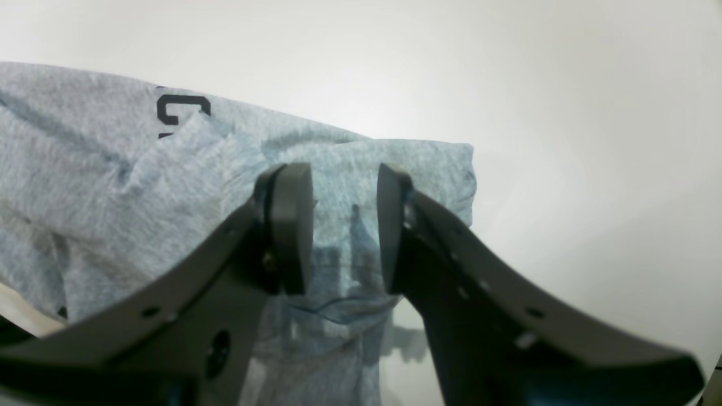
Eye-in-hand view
the spot at pixel (190, 76) distance to camera	0.203 meters.
the spot at pixel (584, 113) distance from lens	0.217 meters.
lens-to-spot at pixel (694, 222) distance	0.225 meters.
distance camera to the spot at pixel (599, 149)	0.219 meters.
